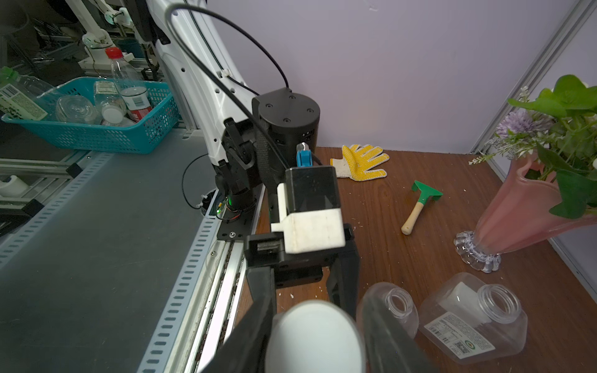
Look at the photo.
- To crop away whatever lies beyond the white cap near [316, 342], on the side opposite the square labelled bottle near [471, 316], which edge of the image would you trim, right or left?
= left
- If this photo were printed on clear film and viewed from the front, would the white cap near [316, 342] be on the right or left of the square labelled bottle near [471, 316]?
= left
